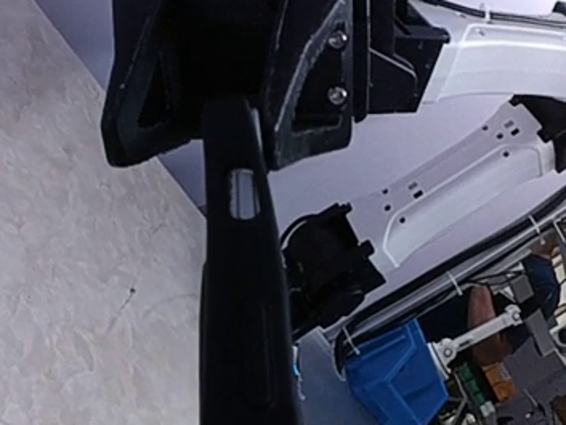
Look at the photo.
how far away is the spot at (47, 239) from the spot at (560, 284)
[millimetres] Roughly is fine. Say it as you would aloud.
seven hundred seventy millimetres
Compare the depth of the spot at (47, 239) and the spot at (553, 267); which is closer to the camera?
the spot at (47, 239)
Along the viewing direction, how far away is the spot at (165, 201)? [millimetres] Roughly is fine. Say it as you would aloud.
five hundred sixty-five millimetres
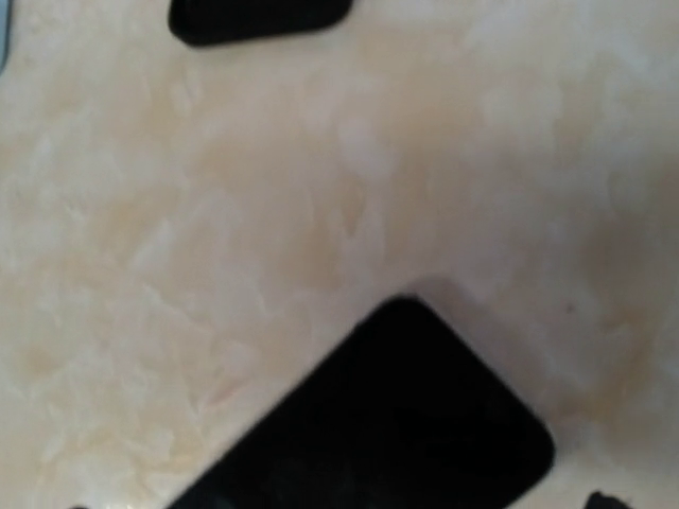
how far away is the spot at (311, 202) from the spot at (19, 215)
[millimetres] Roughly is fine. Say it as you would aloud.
one hundred forty-two millimetres
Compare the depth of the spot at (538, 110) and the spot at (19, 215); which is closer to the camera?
the spot at (538, 110)
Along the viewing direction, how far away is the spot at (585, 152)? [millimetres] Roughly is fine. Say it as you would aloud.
one hundred sixty millimetres
